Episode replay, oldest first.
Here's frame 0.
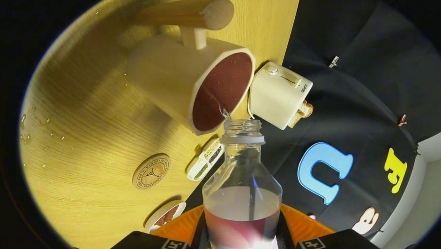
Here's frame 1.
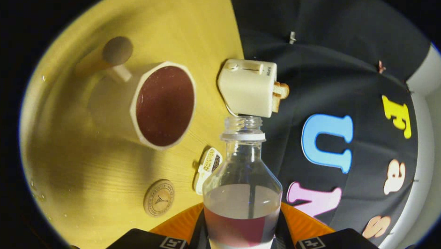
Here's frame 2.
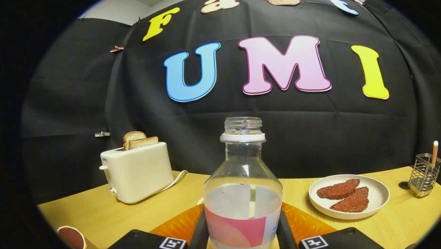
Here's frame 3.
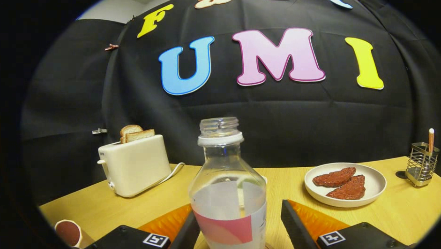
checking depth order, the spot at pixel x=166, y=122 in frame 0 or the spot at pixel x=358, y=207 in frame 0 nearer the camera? The spot at pixel x=166, y=122 in frame 0.
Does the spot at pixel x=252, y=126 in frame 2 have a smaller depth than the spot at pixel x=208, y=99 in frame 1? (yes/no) Yes.
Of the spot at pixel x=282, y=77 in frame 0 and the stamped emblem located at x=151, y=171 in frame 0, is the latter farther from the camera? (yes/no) No.
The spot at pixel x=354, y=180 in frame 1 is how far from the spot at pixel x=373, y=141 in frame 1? Roughly 295 millimeters.
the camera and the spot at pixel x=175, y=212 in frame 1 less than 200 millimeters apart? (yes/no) No.
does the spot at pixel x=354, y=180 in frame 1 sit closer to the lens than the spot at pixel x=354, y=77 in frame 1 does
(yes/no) Yes.
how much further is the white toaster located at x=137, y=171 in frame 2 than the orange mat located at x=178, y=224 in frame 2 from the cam Roughly 268 millimeters.
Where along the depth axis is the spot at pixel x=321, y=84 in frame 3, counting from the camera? Roughly 456 millimeters.
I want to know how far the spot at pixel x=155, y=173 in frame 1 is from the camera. Roughly 238 millimeters.
